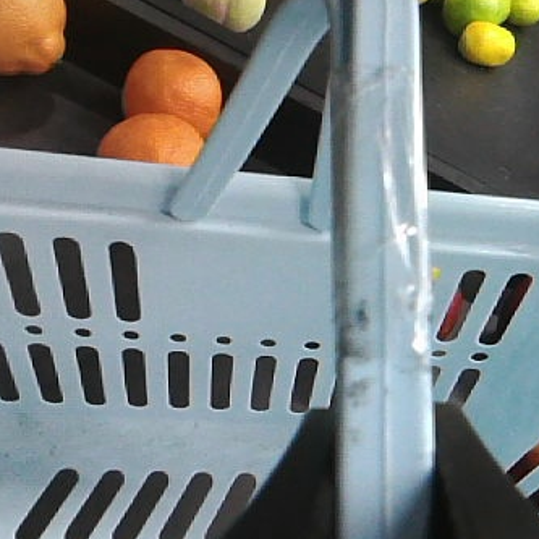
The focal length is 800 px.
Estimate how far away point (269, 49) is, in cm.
18.6
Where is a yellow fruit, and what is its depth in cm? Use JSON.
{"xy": [486, 42], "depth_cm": 100.2}
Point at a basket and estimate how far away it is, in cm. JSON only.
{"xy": [104, 364], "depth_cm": 30.5}
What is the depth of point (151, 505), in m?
0.333
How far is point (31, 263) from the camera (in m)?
0.256
